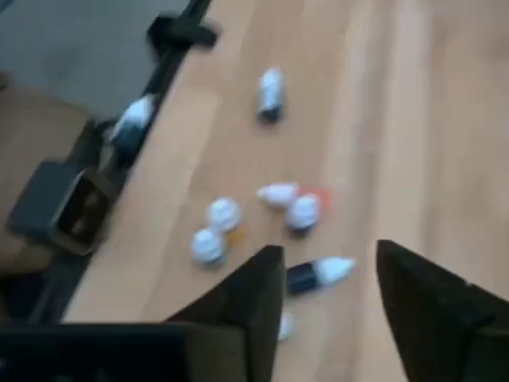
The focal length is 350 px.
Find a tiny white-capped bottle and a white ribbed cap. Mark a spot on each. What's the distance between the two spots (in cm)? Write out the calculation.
Tiny white-capped bottle: at (207, 245), depth: about 20.0 cm
White ribbed cap: at (224, 213), depth: about 20.8 cm
Difference across the image: about 2.0 cm
Depth difference = 20.8 - 20.0 = 0.8 cm
Distance = sqrt(difference across the image^2 + depth difference^2) = sqrt(2.0^2 + 0.8^2) = 2.2 cm
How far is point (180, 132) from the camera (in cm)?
27.5
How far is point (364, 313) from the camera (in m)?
0.233
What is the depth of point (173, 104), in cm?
28.6
